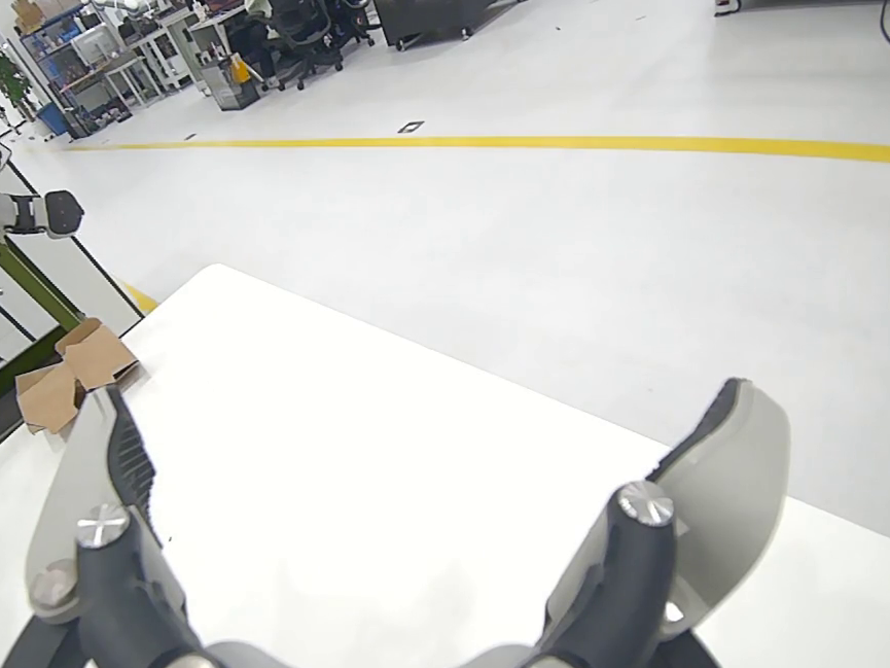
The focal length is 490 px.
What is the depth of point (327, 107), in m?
3.101
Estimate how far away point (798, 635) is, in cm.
23.6
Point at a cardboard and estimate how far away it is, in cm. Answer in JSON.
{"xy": [97, 359], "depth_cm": 61.6}
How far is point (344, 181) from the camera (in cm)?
233.6
